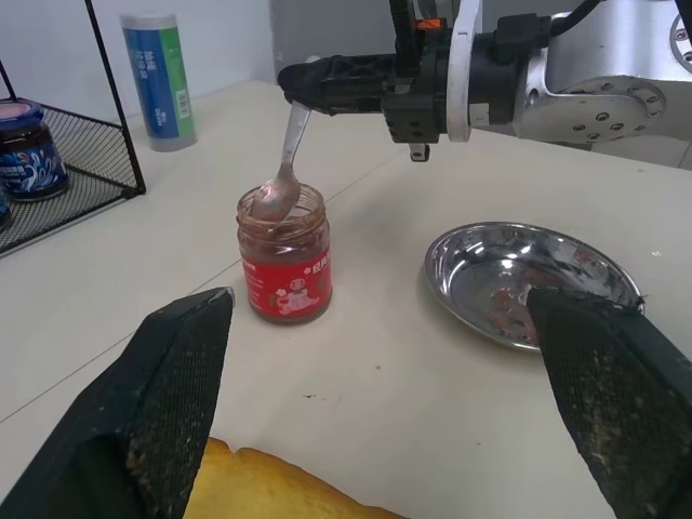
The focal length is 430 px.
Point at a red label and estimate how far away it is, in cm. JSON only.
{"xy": [282, 291], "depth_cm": 25.9}
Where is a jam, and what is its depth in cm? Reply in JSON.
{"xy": [287, 262], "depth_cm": 24.9}
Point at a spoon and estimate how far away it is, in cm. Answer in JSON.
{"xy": [277, 197], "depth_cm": 25.4}
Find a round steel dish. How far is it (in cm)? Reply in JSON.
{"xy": [483, 267], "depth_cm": 32.3}
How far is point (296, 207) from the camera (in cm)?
25.6
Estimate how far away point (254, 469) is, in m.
0.18
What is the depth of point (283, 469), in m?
0.18
